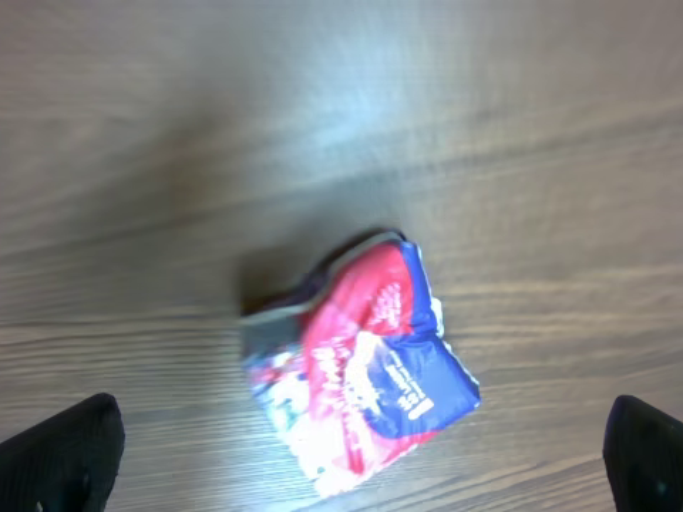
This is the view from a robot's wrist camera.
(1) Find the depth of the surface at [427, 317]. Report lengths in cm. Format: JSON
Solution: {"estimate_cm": 26.6}
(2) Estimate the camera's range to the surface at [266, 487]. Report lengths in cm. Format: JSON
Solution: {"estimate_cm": 34.5}
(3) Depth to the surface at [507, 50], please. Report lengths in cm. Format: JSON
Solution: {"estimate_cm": 28.7}
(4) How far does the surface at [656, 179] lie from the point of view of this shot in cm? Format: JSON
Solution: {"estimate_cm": 32.3}
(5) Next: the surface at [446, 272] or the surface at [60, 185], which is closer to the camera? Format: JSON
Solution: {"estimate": "surface at [60, 185]"}
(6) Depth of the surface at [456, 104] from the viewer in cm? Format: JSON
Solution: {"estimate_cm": 29.1}
